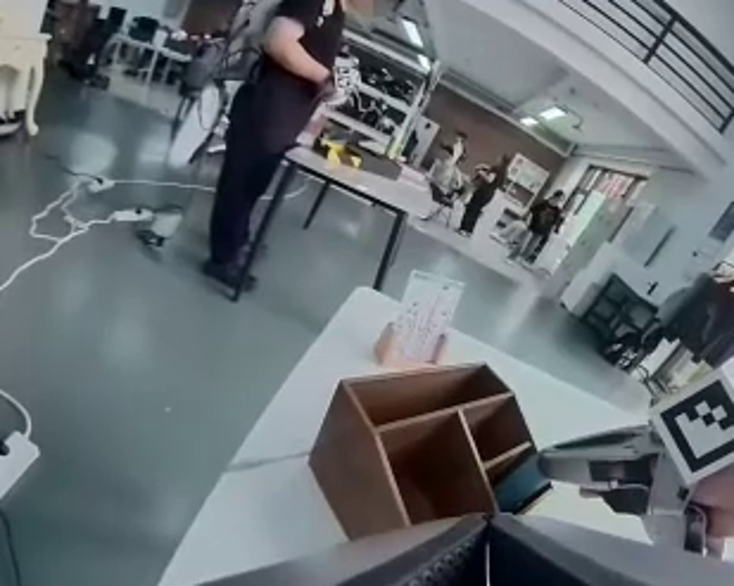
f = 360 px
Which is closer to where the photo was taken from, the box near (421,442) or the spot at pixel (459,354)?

The box near (421,442)

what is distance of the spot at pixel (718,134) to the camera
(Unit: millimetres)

2562 millimetres

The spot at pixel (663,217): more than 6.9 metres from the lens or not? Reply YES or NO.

NO

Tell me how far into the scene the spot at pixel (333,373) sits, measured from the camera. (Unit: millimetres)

473 millimetres

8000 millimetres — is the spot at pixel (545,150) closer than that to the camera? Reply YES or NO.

YES

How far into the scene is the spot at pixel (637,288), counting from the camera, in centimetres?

318.4 centimetres

